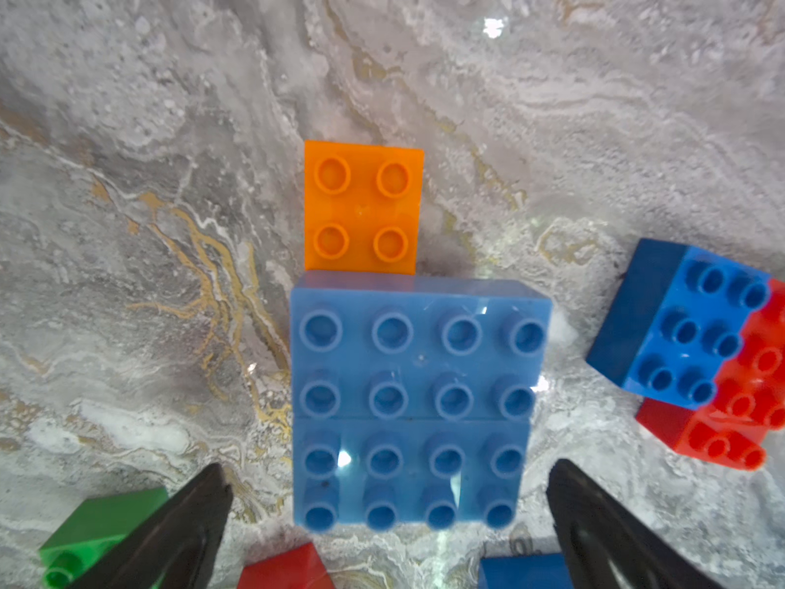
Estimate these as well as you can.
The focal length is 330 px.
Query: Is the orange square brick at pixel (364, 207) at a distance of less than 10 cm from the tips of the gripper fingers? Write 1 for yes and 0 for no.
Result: 1
